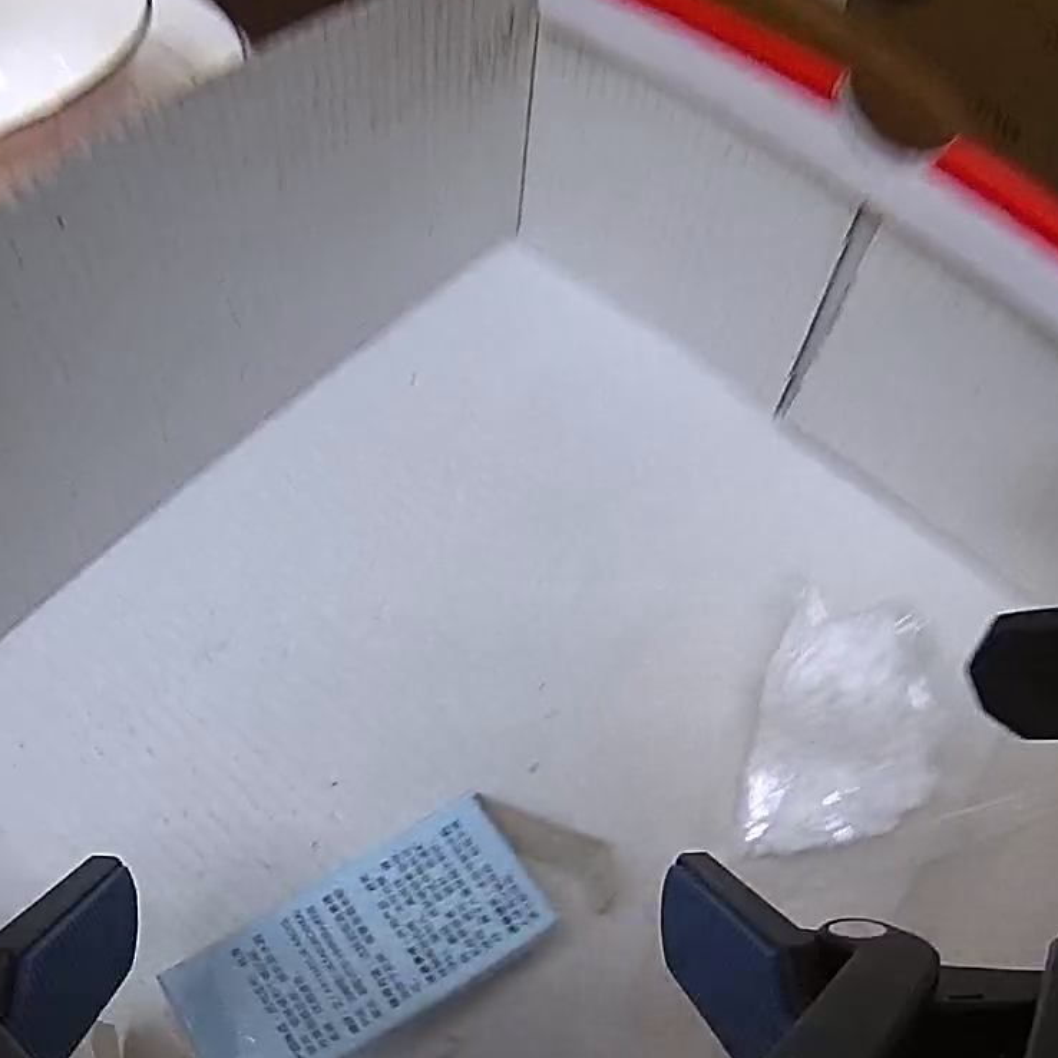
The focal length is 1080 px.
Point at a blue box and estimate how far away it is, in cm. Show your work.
Location: (360, 958)
Opposite edges: (192, 1054), (519, 858)
Size in the image = √((519 - 192)² + (1054 - 858)²) = 381 px
True size ≈ 7.0 cm
Distance = focal length × true size / size in the image = 1080 × 7.0 / 381 = 19.8 cm
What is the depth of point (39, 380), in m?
0.208
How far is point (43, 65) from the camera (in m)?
0.271
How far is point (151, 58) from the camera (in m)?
0.300
